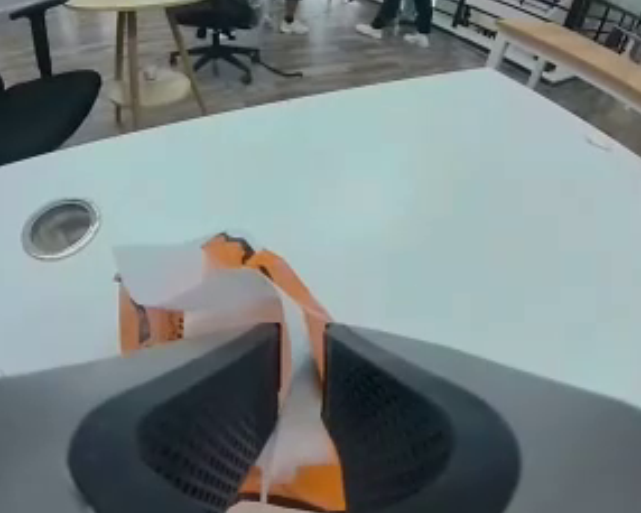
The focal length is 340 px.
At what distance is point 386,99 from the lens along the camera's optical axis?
43.0cm

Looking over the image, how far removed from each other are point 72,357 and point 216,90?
6.201 ft

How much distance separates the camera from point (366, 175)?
333mm

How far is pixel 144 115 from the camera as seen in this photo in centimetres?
154.1

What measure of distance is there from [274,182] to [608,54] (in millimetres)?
1654

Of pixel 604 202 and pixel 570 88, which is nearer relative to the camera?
pixel 604 202

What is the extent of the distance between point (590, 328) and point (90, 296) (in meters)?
0.390

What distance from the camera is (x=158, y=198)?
28.5 centimetres

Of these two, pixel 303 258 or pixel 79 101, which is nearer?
pixel 303 258

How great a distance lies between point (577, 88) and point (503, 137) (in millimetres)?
3347

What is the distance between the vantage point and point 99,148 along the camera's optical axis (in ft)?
1.018

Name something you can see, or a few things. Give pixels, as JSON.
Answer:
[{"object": "tissue", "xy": [193, 274]}]

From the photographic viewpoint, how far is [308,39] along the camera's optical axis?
2385 millimetres

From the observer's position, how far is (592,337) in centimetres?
24.4

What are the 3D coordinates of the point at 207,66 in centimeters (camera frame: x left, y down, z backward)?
(75.6, -122.2, -190.2)

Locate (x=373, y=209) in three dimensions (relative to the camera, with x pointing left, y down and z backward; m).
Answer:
(-0.048, -0.042, -0.306)

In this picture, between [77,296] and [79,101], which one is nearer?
[77,296]

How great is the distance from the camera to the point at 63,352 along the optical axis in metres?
0.199
